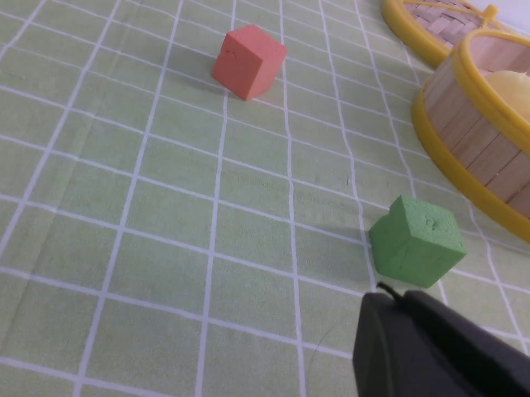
Weighing the basket against the green cube for camera distance, the nearer is the green cube.
The green cube measures 5.2 centimetres across.
